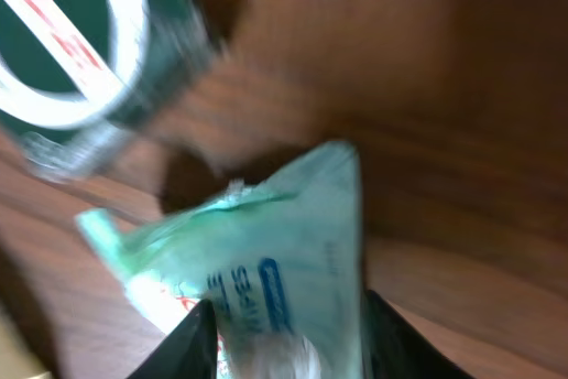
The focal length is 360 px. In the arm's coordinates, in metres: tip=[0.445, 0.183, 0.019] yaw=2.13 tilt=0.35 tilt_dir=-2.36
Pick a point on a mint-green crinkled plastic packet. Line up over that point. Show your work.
Mint-green crinkled plastic packet: pixel (254, 252)
Where the gripper would land: (278, 328)
Error right in the image ≈ -0.008 m
Error up in the image ≈ 0.020 m
Image right, in the arm's axes = (cos(yaw), sin(yaw)) = (cos(2.13), sin(2.13)) = (-0.531, 0.848)
Image up, in the arm's axes = (-sin(yaw), cos(yaw)) = (-0.848, -0.531)
Move = error right · image right + error up · image up = -0.008 · (-0.531, 0.848) + 0.020 · (-0.848, -0.531) = (-0.013, -0.017) m
New position = tip + move = (0.445, 0.183) + (-0.013, -0.017) = (0.432, 0.166) m
Distance to move = √((-0.013)² + (-0.017)²) = 0.021 m
Lined up before the move (within 0.02 m)? 0.021 ≥ 0.02, so no
